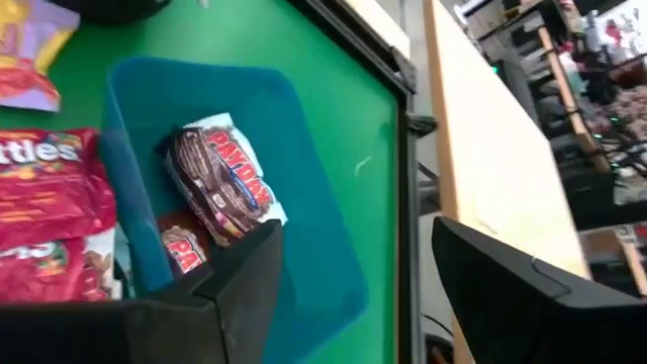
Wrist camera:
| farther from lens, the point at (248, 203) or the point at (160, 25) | The point at (160, 25). |
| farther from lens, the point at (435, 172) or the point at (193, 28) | The point at (435, 172). |
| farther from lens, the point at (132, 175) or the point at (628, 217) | The point at (628, 217). |
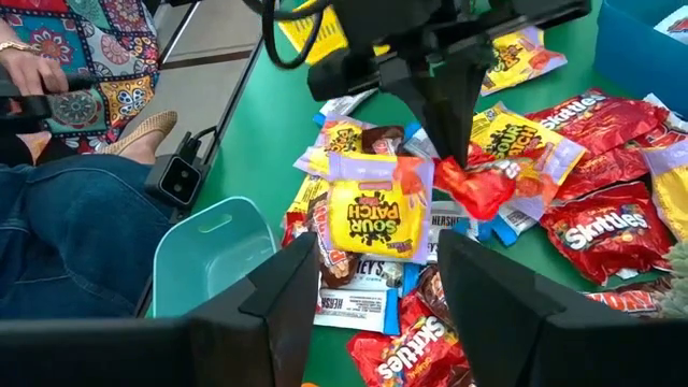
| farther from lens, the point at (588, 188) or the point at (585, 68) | The point at (585, 68). |
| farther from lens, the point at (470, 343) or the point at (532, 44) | The point at (532, 44). |
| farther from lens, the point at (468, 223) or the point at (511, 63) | The point at (511, 63). |
